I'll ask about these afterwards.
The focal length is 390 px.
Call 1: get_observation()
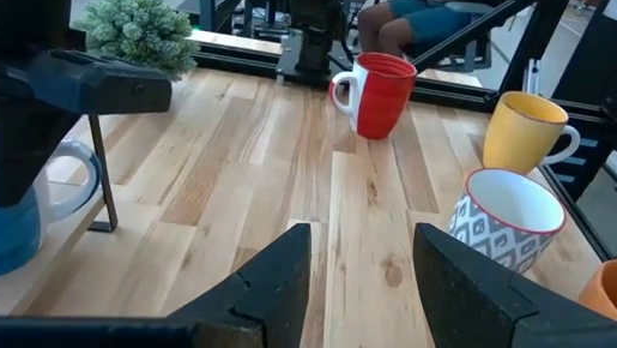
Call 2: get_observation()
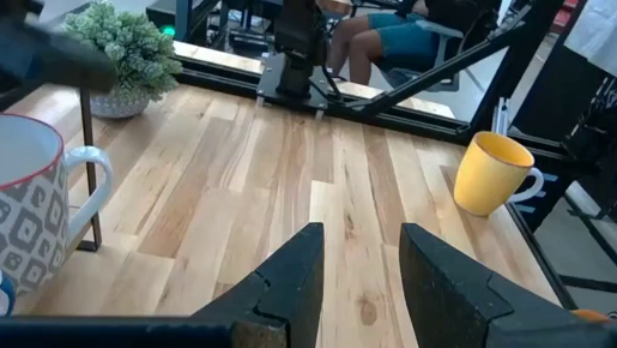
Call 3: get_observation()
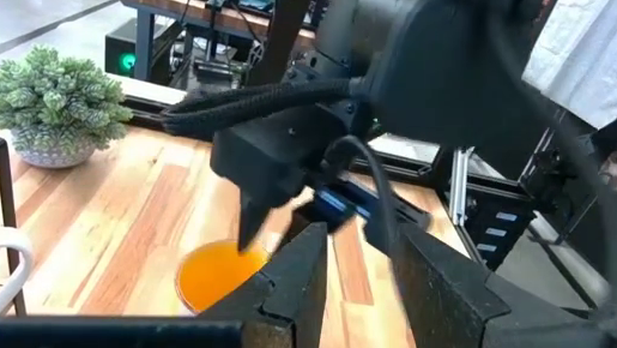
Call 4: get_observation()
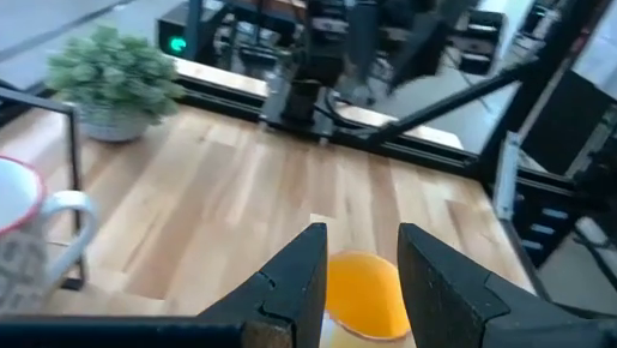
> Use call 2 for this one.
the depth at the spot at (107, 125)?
21.5 inches
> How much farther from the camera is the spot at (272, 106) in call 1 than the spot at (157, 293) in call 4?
9.6 inches
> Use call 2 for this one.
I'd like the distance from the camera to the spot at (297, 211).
19.2 inches
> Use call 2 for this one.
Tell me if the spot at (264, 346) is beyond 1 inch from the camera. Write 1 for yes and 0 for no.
1
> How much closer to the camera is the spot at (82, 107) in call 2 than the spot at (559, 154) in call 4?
98.6 inches
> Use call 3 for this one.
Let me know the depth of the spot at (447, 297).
2.8 inches
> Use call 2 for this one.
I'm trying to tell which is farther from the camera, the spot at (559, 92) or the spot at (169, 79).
the spot at (559, 92)
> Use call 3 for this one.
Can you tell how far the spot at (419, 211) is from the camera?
9.7 inches
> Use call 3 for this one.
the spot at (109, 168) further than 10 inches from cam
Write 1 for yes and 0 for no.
1
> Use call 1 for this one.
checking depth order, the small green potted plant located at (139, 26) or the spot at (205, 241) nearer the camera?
the spot at (205, 241)
